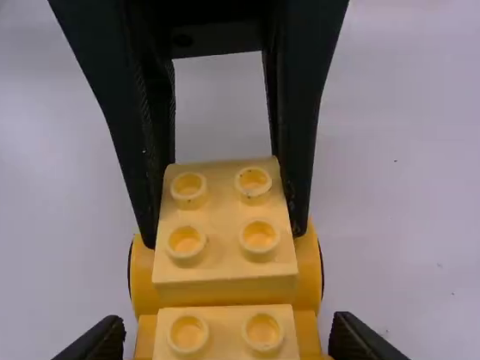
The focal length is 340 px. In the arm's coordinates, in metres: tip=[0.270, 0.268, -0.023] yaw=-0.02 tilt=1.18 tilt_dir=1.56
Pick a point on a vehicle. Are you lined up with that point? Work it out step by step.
Vehicle: pixel (225, 350)
Spot straight below the gripper: (231, 333)
Error right in the picture ≈ -0.001 m
Error up in the picture ≈ -0.013 m
Picture right, in the arm's axes = (cos(yaw), sin(yaw)) = (cos(-0.02), sin(-0.02)) = (1.000, -0.020)
Picture up, in the arm's axes = (-sin(yaw), cos(yaw)) = (0.020, 1.000)
Move = error right * picture right + error up * picture up = -0.001 * (1.000, -0.020) + (-0.013) * (0.020, 1.000) = (-0.001, -0.013) m
New position = tip + move = (0.270, 0.268) + (-0.001, -0.013) = (0.269, 0.255) m
Distance to move = sqrt((-0.001)^2 + (-0.013)^2) = 0.013 m
Lined up (within 0.02 m)? 0.013 < 0.02, so yes
